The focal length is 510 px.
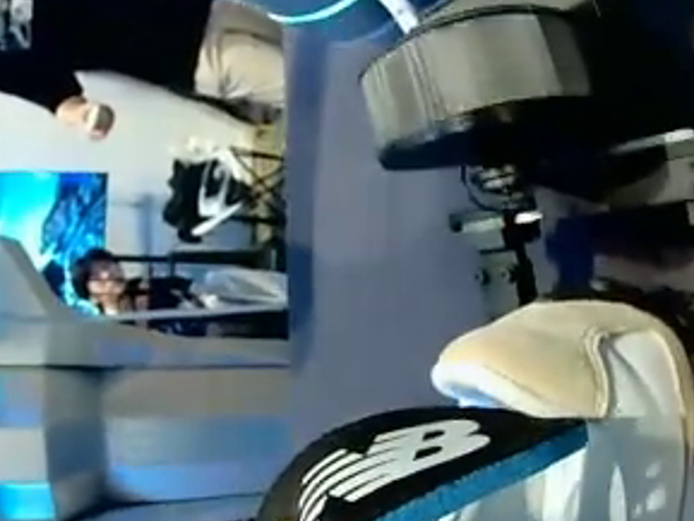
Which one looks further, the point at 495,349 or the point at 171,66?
the point at 171,66

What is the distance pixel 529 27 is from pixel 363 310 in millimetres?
327

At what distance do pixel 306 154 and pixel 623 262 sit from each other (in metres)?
0.393

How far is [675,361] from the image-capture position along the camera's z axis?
0.132 metres

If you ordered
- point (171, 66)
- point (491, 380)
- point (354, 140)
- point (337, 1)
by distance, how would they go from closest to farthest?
point (491, 380) → point (337, 1) → point (354, 140) → point (171, 66)

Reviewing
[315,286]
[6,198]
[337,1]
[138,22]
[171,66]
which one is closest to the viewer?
[337,1]

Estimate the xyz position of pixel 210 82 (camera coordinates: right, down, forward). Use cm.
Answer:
(-32.5, -44.7, 116.4)

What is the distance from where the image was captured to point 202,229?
2294 mm

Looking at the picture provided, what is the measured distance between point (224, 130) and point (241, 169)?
855 mm

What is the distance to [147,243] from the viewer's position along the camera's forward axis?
8.699 ft

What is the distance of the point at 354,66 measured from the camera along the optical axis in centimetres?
46.0

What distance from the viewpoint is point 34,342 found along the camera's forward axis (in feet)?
1.948

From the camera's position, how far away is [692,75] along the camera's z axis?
0.579 ft

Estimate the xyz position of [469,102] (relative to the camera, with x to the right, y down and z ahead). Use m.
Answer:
(0.027, -0.036, 0.108)

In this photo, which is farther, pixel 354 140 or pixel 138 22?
pixel 138 22

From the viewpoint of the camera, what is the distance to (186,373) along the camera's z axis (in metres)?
0.797

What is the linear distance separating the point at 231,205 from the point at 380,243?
195.7 centimetres

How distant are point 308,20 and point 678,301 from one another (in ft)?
0.823

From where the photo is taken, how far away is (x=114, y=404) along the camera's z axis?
0.685 meters

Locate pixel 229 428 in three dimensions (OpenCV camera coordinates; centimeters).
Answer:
(-19.1, 27.0, 77.2)

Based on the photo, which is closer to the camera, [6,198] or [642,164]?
[642,164]

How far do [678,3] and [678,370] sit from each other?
17.2cm

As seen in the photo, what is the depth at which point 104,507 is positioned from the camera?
0.659 m
